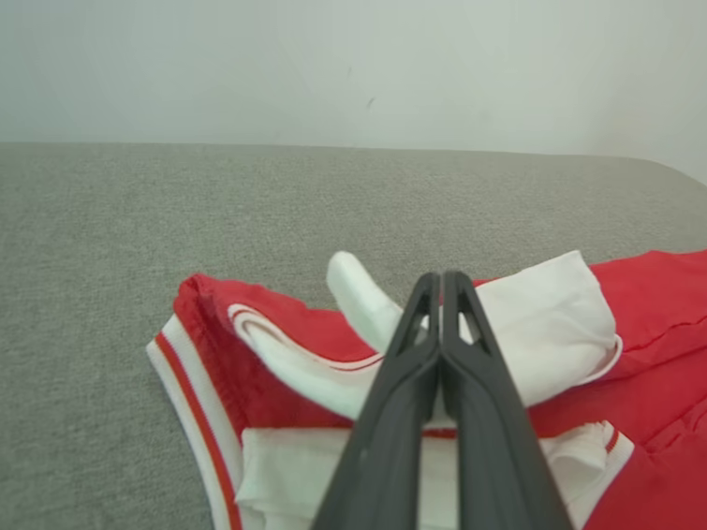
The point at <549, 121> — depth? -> It's roughly 69.0 centimetres from the lens.
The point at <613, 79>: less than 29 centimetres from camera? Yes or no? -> no
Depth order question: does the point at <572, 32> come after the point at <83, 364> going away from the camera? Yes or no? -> yes
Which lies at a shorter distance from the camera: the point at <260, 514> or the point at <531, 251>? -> The point at <260, 514> is closest.
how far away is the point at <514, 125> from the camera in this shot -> It's 67.5 centimetres away.
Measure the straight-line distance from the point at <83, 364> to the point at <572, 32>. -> Estimated: 70.6 centimetres.
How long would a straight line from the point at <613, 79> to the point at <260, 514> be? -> 79.7 centimetres
